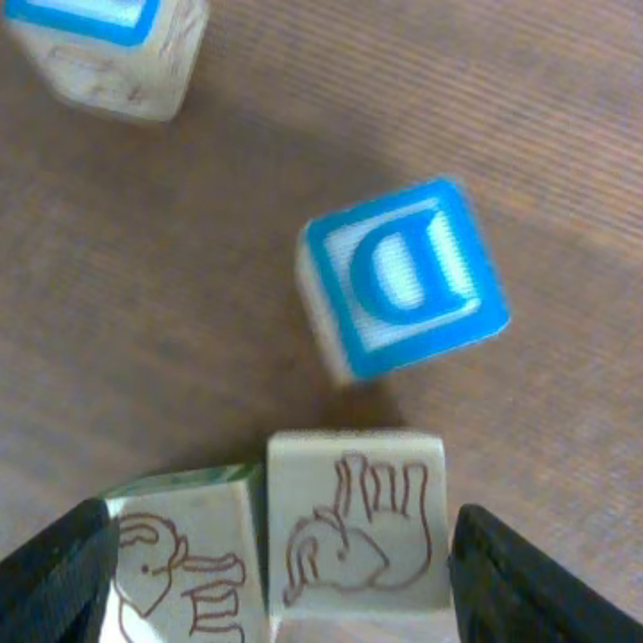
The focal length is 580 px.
[request] Give the depth of the blue-faced block at (404, 300) relative to the camera. Give it in cm. Write numbers in words.
[reply] ten centimetres
[request] In the picture from the camera on the wrist, what's the up/down difference between the blue-faced block at (404, 300) and the gripper's direction line, in cm? Write numbers in words.
[reply] up by three centimetres
[request] Would you need to slide right to line up with the blue-faced block at (404, 300)?
[reply] yes
